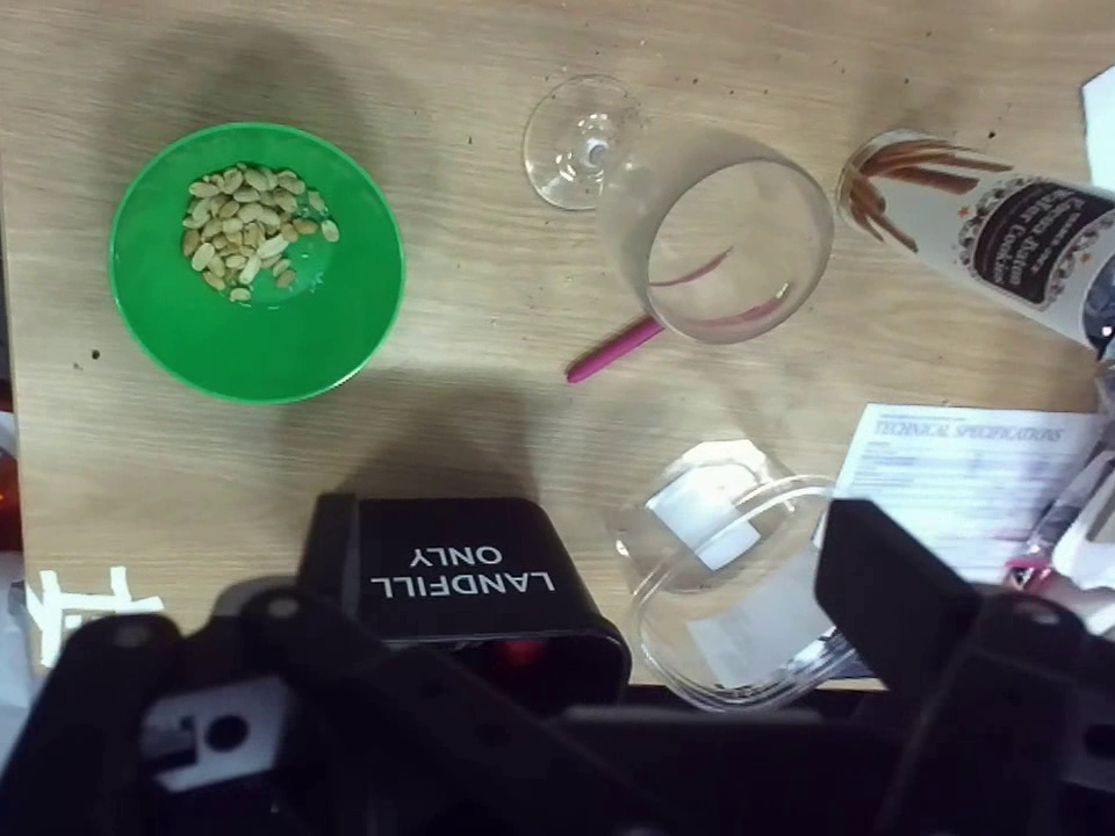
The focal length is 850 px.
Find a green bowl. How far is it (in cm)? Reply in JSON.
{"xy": [268, 350], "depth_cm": 51.3}
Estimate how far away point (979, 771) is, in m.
0.08
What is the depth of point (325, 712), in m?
0.10
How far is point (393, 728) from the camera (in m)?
0.09
